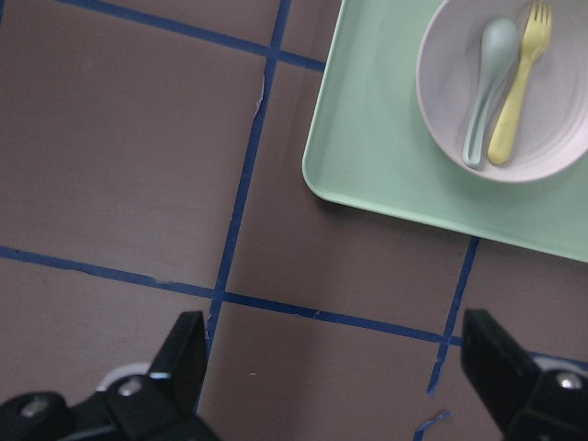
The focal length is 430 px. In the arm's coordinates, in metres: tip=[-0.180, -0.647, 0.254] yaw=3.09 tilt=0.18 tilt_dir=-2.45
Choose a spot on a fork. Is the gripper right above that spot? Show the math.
Fork: pixel (537, 32)
Spot straight below the gripper: (284, 237)
Offset right in the picture ≈ 0.234 m
Offset up in the picture ≈ 0.186 m
Picture right, in the arm's axes = (cos(yaw), sin(yaw)) = (cos(3.09), sin(3.09)) = (-0.999, 0.052)
Picture up, in the arm's axes = (-sin(yaw), cos(yaw)) = (-0.052, -0.999)
Move = offset right × picture right + offset up × picture up = 0.234 × (-0.999, 0.052) + 0.186 × (-0.052, -0.999) = (-0.243, -0.174) m
Target = tip + move = (-0.180, -0.647) + (-0.243, -0.174) = (-0.423, -0.821) m
Distance to move = √((-0.243)² + (-0.174)²) = 0.299 m
Lined up (within 0.02 m)? 0.299 ≥ 0.02, so no
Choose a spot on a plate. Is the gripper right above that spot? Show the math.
Plate: pixel (552, 137)
Spot straight below the gripper: (284, 237)
Offset right in the picture ≈ 0.262 m
Offset up in the picture ≈ 0.093 m
Picture right, in the arm's axes = (cos(yaw), sin(yaw)) = (cos(3.09), sin(3.09)) = (-0.999, 0.052)
Picture up, in the arm's axes = (-sin(yaw), cos(yaw)) = (-0.052, -0.999)
Move = offset right × picture right + offset up × picture up = 0.262 × (-0.999, 0.052) + 0.093 × (-0.052, -0.999) = (-0.267, -0.079) m
Target = tip + move = (-0.180, -0.647) + (-0.267, -0.079) = (-0.447, -0.726) m
Distance to move = √((-0.267)² + (-0.079)²) = 0.278 m
Lined up (within 0.02 m)? 0.278 ≥ 0.02, so no
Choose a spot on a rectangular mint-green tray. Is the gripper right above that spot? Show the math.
Rectangular mint-green tray: pixel (372, 155)
Spot straight below the gripper: (284, 237)
Offset right in the picture ≈ 0.084 m
Offset up in the picture ≈ 0.076 m
Picture right, in the arm's axes = (cos(yaw), sin(yaw)) = (cos(3.09), sin(3.09)) = (-0.999, 0.052)
Picture up, in the arm's axes = (-sin(yaw), cos(yaw)) = (-0.052, -0.999)
Move = offset right × picture right + offset up × picture up = 0.084 × (-0.999, 0.052) + 0.076 × (-0.052, -0.999) = (-0.088, -0.072) m
Target = tip + move = (-0.180, -0.647) + (-0.088, -0.072) = (-0.268, -0.719) m
Distance to move = √((-0.088)² + (-0.072)²) = 0.114 m
Lined up (within 0.02 m)? 0.114 ≥ 0.02, so no
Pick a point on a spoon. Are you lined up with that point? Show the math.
Spoon: pixel (501, 40)
Spot straight below the gripper: (284, 237)
Offset right in the picture ≈ 0.197 m
Offset up in the picture ≈ 0.177 m
Picture right, in the arm's axes = (cos(yaw), sin(yaw)) = (cos(3.09), sin(3.09)) = (-0.999, 0.052)
Picture up, in the arm's axes = (-sin(yaw), cos(yaw)) = (-0.052, -0.999)
Move = offset right × picture right + offset up × picture up = 0.197 × (-0.999, 0.052) + 0.177 × (-0.052, -0.999) = (-0.206, -0.167) m
Target = tip + move = (-0.180, -0.647) + (-0.206, -0.167) = (-0.386, -0.814) m
Distance to move = √((-0.206)² + (-0.167)²) = 0.265 m
Lined up (within 0.02 m)? 0.265 ≥ 0.02, so no
